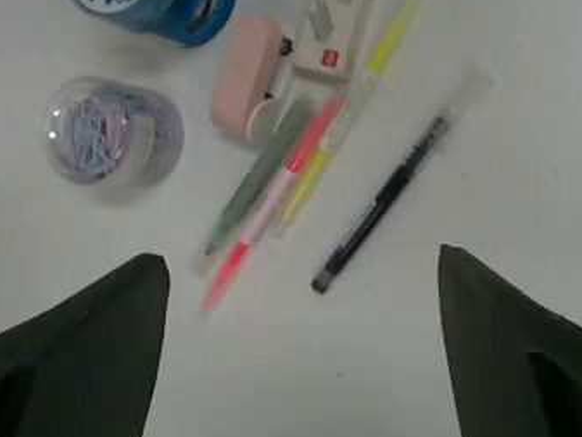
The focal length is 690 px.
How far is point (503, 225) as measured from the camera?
326 mm

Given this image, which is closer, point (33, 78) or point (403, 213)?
point (403, 213)

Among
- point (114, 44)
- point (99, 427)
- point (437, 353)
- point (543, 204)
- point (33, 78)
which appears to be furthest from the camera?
point (33, 78)

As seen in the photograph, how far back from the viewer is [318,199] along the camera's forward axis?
1.202ft

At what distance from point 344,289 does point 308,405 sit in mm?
66

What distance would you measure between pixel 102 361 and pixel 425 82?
266 mm

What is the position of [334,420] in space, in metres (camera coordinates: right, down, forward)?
(0.023, 0.106, 0.366)

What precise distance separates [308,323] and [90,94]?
170 mm

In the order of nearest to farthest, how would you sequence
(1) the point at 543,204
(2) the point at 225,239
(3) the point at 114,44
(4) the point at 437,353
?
1. (1) the point at 543,204
2. (4) the point at 437,353
3. (2) the point at 225,239
4. (3) the point at 114,44

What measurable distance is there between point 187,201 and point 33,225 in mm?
119

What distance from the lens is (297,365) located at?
374 mm

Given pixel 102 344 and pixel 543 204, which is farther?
pixel 543 204

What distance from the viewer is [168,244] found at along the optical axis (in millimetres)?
408

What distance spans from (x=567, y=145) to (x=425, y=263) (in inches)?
3.50

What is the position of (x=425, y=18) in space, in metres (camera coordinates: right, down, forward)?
(0.069, -0.102, 0.339)

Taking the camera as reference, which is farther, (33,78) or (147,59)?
(33,78)

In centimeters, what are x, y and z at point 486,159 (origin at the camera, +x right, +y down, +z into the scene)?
(9.5, -2.9, 32.9)

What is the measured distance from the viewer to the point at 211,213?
0.395 meters

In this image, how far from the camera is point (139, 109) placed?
36.7cm

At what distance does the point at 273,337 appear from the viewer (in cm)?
38.0

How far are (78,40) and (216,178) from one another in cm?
13.6

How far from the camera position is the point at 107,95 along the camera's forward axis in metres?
0.367

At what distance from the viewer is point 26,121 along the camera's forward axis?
0.454 metres
